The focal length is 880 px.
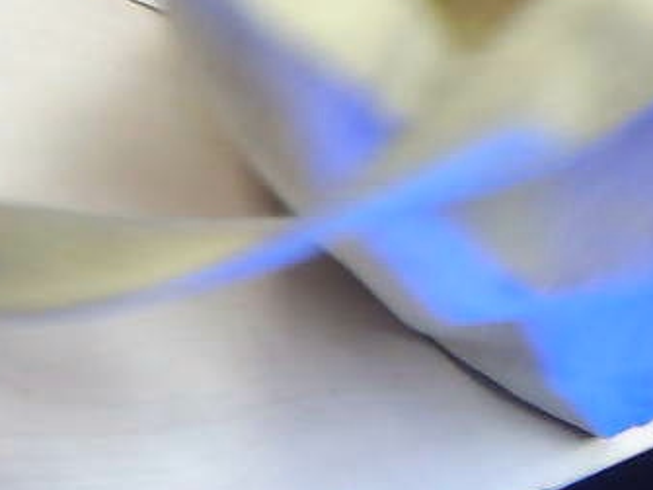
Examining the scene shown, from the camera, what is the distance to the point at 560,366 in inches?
14.35

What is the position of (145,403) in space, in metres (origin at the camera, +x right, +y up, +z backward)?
(-0.059, -0.052, -0.287)

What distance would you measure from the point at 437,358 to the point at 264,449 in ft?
0.44

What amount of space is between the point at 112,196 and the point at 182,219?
0.105 ft

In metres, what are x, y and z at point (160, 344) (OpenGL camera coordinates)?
(-0.058, -0.035, -0.307)

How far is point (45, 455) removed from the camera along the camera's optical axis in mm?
251

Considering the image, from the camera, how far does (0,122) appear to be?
0.32m

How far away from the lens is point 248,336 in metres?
0.34

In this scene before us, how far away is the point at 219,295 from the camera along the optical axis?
0.34m

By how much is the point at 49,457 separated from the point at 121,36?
220mm

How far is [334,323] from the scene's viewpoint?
1.258 ft

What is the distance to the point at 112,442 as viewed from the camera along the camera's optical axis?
0.883 feet

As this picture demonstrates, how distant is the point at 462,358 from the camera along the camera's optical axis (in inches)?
16.46

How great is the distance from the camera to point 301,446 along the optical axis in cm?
32.3

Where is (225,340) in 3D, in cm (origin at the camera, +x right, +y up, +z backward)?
(-3.8, -3.6, -33.0)

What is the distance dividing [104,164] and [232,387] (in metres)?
0.10

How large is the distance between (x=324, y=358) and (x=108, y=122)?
13.1 centimetres
